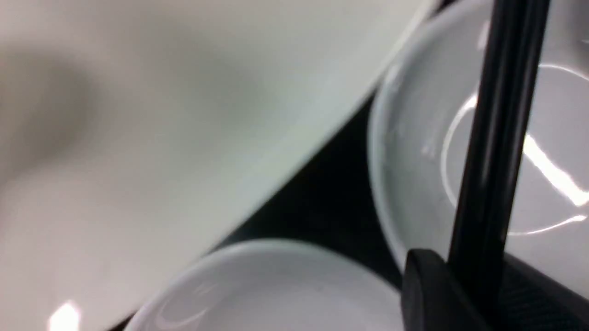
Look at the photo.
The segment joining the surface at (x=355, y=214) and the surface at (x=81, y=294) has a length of 0.112 m.
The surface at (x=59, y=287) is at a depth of 0.167 m.
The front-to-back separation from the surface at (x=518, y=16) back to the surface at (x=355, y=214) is 0.074 m.
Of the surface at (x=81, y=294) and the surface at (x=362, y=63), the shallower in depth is the surface at (x=362, y=63).
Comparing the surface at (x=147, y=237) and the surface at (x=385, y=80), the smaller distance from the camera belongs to the surface at (x=385, y=80).
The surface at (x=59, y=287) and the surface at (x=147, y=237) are 0.045 m apart.
